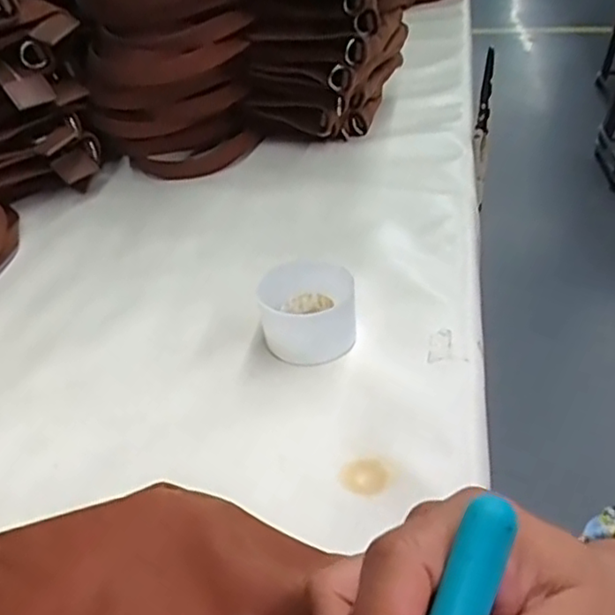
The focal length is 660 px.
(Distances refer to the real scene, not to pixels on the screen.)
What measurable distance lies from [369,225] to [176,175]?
211 millimetres

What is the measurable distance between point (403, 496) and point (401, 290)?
0.555ft

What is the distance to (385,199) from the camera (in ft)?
1.838

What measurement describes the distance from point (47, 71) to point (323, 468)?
0.424 meters

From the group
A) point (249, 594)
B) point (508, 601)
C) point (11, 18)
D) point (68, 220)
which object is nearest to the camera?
point (508, 601)

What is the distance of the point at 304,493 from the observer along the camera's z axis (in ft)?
1.079

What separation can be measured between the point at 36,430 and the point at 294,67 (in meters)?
0.382

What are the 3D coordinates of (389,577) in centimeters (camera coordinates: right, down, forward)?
(2.2, 7.1, 17.1)

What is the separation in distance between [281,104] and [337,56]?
78mm

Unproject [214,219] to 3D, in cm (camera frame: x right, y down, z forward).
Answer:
(-7.8, -7.4, 55.2)

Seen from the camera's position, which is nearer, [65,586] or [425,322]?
[65,586]

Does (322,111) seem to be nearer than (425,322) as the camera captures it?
No

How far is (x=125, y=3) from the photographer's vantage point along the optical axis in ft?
1.752

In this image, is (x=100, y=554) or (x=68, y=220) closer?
(x=100, y=554)

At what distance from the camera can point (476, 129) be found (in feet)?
2.112

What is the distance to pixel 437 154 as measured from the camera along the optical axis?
63.8 cm

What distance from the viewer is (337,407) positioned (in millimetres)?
376

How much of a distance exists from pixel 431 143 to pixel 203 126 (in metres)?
0.224

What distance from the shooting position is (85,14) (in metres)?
0.541

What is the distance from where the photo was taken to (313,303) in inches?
16.94

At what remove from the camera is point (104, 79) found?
56.1 centimetres

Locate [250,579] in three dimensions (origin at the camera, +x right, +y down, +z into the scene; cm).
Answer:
(-2.2, 10.6, 25.6)

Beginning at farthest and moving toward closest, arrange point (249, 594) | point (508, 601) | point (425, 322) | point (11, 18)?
point (11, 18) > point (425, 322) > point (249, 594) > point (508, 601)
